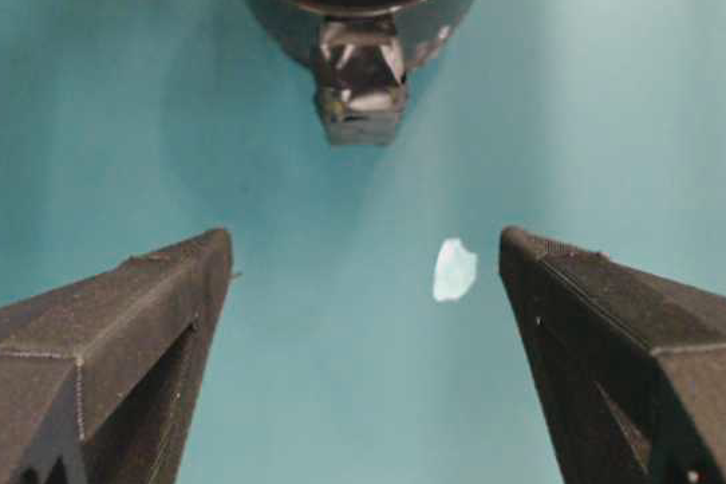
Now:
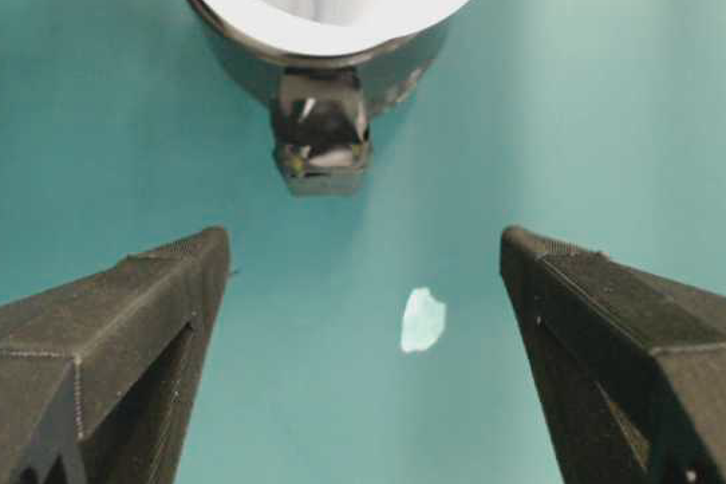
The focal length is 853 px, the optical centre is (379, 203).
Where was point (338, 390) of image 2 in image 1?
[372, 336]
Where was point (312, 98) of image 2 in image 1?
[351, 44]
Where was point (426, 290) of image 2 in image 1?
[458, 241]
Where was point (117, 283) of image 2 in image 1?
on the gripper
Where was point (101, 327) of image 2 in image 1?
on the gripper
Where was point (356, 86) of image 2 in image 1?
[393, 33]
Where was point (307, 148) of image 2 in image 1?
[347, 91]
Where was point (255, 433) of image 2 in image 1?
[293, 377]
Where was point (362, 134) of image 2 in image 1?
[399, 78]
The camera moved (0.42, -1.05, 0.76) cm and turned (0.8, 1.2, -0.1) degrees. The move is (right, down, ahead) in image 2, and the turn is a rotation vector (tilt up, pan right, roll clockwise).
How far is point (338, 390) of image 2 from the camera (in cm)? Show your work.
In image 1: (372, 336)
Lens distortion: small
With the camera's turn undone = (372, 336) rotated by (-0.8, -1.2, 0.1) degrees = (354, 348)
Disparity in y = 348 − 390 = -42 px
Pixels from centre = 348 − 203 = 145 px
Depth = (focal length × move down − pixels from centre × move ahead) / disparity = (853 × (-1.05) − 145 × 0.76) / (-42) = (-895.65 − 110.2) / (-42) = -1005.85 / (-42) = 23.9 cm
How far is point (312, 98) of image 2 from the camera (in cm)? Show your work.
In image 1: (351, 44)
Lens distortion: small
With the camera's turn undone = (351, 44) rotated by (-0.8, -1.2, 0.1) degrees = (333, 56)
Disparity in y = 56 − 98 = -42 px
Pixels from centre = 56 − 203 = -147 px
Depth = (focal length × move down − pixels from centre × move ahead) / disparity = (853 × (-1.05) − (-147) × 0.76) / (-42) = (-895.65 − (-111.72)) / (-42) = -783.93 / (-42) = 18.7 cm
